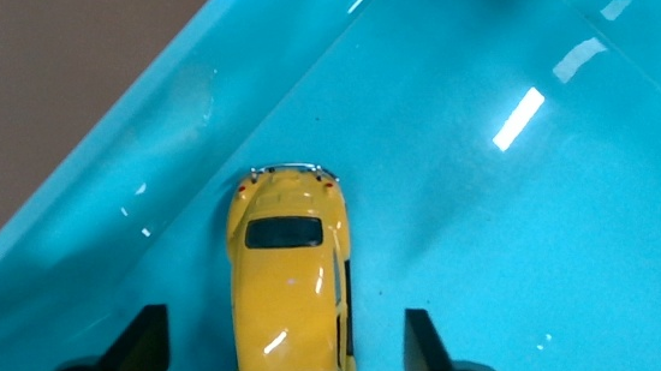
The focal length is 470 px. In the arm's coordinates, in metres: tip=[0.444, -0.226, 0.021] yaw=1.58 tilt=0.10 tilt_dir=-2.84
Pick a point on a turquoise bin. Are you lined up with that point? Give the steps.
Turquoise bin: at (510, 250)
Where the gripper would land: (289, 324)
Offset right in the image ≈ 0.088 m
Offset up in the image ≈ 0.019 m
Image right, in the arm's axes = (cos(yaw), sin(yaw)) = (cos(1.58), sin(1.58)) = (-0.009, 1.000)
Image up, in the arm's axes = (-sin(yaw), cos(yaw)) = (-1.000, -0.009)
Move = offset right × image right + offset up × image up = 0.088 × (-0.009, 1.000) + 0.019 × (-1.000, -0.009) = (-0.020, 0.088) m
Target = tip + move = (0.444, -0.226) + (-0.020, 0.088) = (0.424, -0.138) m
Distance to move = √((-0.020)² + 0.088²) = 0.090 m
Lined up (within 0.02 m)? 0.090 ≥ 0.02, so no
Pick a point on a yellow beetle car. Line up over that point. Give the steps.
Yellow beetle car: at (291, 274)
Where the gripper would land: (289, 324)
Offset right in the image ≈ 0.002 m
Offset up in the image ≈ 0.021 m
Image right, in the arm's axes = (cos(yaw), sin(yaw)) = (cos(1.58), sin(1.58)) = (-0.009, 1.000)
Image up, in the arm's axes = (-sin(yaw), cos(yaw)) = (-1.000, -0.009)
Move = offset right × image right + offset up × image up = 0.002 × (-0.009, 1.000) + 0.021 × (-1.000, -0.009) = (-0.021, 0.002) m
Target = tip + move = (0.444, -0.226) + (-0.021, 0.002) = (0.423, -0.224) m
Distance to move = √((-0.021)² + 0.002²) = 0.021 m
Lined up before moving (within 0.02 m)? 0.021 ≥ 0.02, so no
